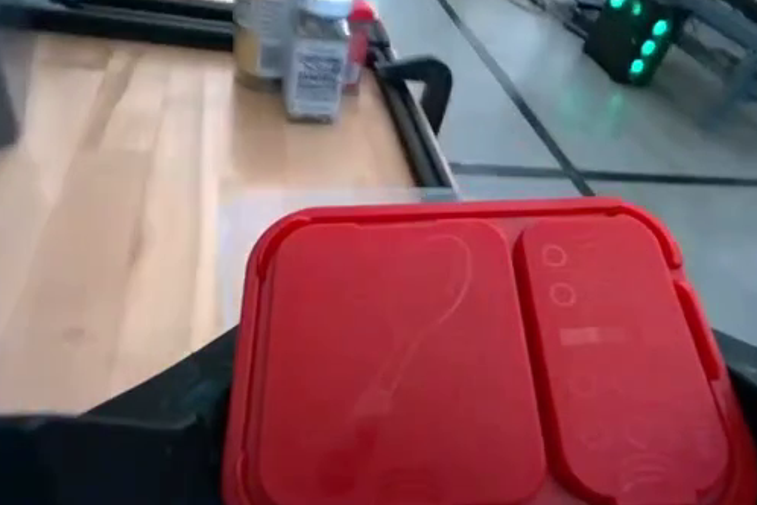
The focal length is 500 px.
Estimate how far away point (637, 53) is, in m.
2.830
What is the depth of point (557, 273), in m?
0.069
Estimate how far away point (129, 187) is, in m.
0.323
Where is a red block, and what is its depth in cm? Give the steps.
Location: (464, 356)
Edges: (236, 353), (719, 353)
Apparent size = 719 - 236 = 483 px
Actual size ≈ 6.5 cm
Depth = focal length * actual size / apparent size = 500 * 6.5 / 483 = 6.7 cm
